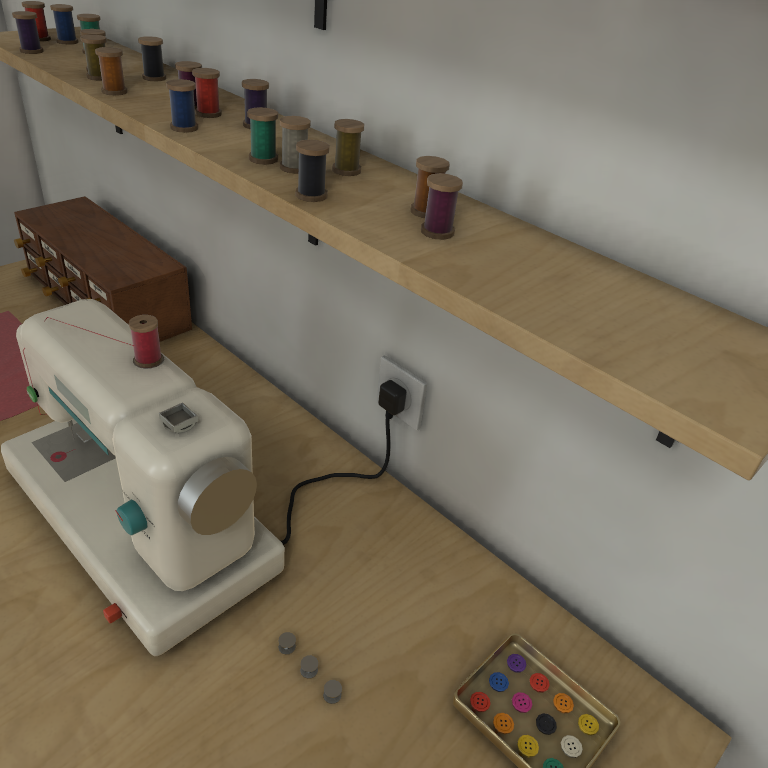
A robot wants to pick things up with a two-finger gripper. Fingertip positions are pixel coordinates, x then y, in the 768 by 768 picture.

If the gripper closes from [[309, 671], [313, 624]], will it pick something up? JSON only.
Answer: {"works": false, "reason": "misses"}

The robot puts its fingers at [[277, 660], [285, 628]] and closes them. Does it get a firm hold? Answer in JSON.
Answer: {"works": true}

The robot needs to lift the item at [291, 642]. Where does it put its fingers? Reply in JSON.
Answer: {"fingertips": [[269, 645], [304, 644]]}

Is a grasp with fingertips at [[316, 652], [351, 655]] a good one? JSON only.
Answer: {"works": false, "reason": "misses"}

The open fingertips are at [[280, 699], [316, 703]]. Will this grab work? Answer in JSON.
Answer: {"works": false, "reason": "misses"}

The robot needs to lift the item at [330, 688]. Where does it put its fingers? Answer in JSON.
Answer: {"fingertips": [[314, 692], [350, 695]]}

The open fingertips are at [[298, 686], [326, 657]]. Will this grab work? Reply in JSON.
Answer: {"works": true}

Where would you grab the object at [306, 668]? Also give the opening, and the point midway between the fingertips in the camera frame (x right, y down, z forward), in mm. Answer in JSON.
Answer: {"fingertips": [[291, 668], [325, 668]], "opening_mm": 39, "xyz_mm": [-86, 327, 790]}

